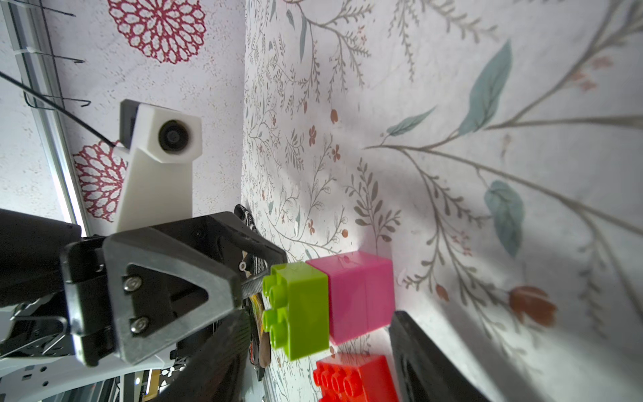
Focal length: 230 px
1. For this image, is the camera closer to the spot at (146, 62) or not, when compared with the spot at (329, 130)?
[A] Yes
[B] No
B
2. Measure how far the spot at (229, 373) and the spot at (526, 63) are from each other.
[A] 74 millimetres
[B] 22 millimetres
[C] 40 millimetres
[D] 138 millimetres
D
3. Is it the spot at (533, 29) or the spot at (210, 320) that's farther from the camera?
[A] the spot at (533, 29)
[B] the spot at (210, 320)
B
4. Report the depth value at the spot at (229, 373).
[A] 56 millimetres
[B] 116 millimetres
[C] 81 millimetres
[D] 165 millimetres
C
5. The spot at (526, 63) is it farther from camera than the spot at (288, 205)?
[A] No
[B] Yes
A
